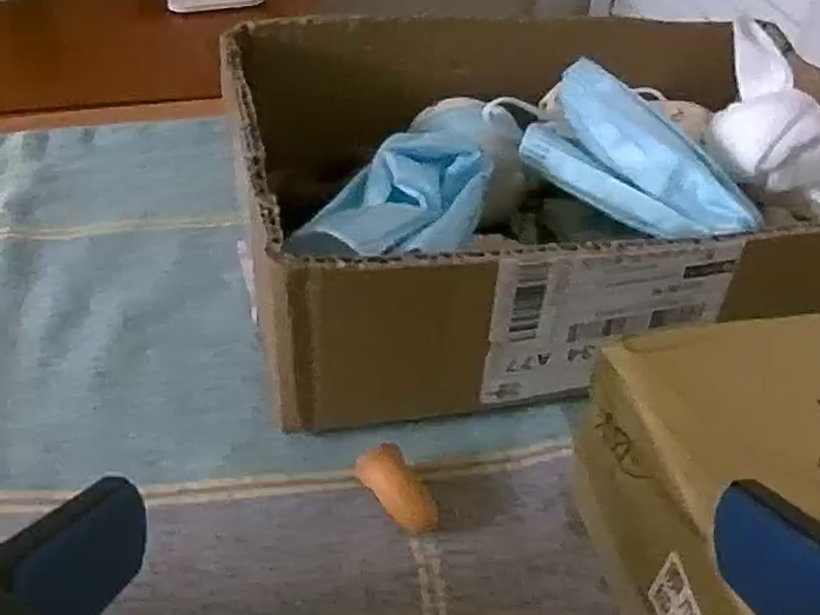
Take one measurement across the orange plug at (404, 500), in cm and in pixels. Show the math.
True size ~ 2.8 cm
Opposite edges: (368, 450), (427, 532)
Size in the image = sqrt((427 - 368)**2 + (532 - 450)**2) = 101 px
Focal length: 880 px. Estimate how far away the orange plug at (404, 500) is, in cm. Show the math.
Distance from the camera = focal length * true size / size in the image = 880 * 2.8 / 101 = 24.4 cm
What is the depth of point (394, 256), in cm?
22.5
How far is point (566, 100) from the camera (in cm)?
28.7
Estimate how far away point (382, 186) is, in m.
0.253
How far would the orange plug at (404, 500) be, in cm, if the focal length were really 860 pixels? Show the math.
Distance from the camera = focal length * true size / size in the image = 860 * 2.8 / 101 = 23.8 cm
